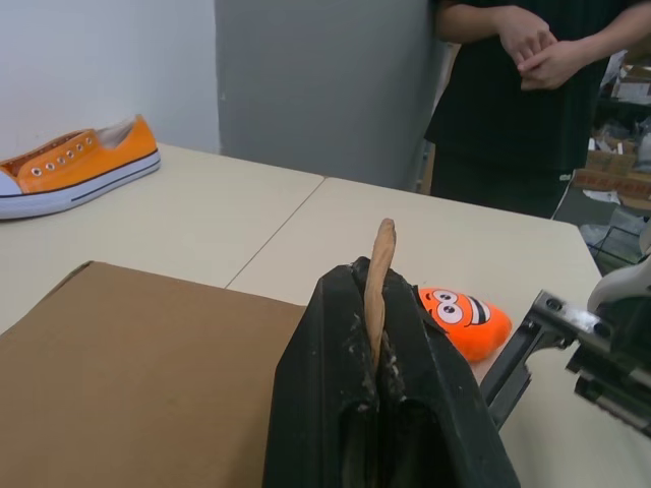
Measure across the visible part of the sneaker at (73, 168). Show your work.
Real size ~ 8.8 cm
Edge pixels: (61, 137), (86, 202)
Size in pixels = sqrt((86 - 61)**2 + (202 - 137)**2) = 70 px
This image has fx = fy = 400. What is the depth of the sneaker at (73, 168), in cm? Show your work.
Depth = focal length * real size / size in pixels = 400 * 8.8 / 70 = 50.3 cm
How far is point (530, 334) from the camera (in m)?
0.174
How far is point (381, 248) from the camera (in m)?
0.088
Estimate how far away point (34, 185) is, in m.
0.463
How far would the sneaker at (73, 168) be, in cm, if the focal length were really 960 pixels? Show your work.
Depth = focal length * real size / size in pixels = 960 * 8.8 / 70 = 120.7 cm
